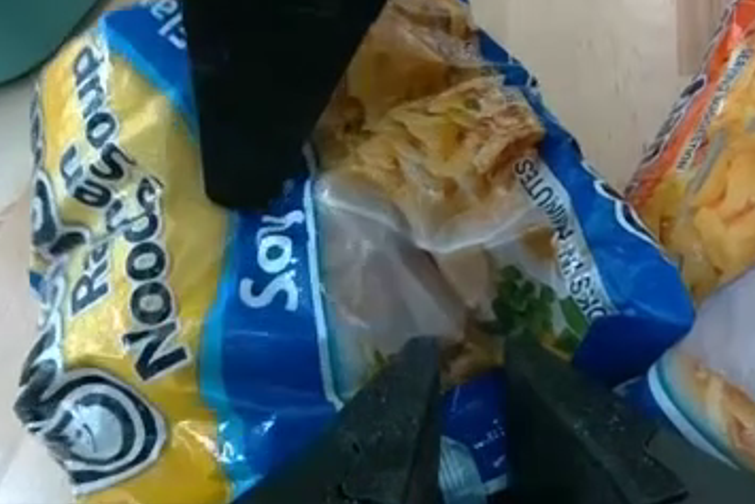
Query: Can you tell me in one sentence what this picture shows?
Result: A blue and yellow packet of soy-flavoured ramen noodle soup lies under my dark gripper, with other packaging partly in view on the right.
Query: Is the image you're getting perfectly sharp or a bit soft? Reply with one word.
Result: Soft
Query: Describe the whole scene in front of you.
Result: A crinkly blue and yellow noodle packet fills most of my view, with dark gripper parts reaching over it from the top and bottom. On the right I can see part of an orange packet and some blue-edged packaging. They rest on a pale surface, and a dark green object is just visible in the top left corner.
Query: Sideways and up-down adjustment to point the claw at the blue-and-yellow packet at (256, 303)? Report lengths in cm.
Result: 3.2 centimetres left and 1.5 centimetres up
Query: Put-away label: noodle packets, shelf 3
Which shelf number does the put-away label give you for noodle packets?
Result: The label says noodle packets go on shelf 3.
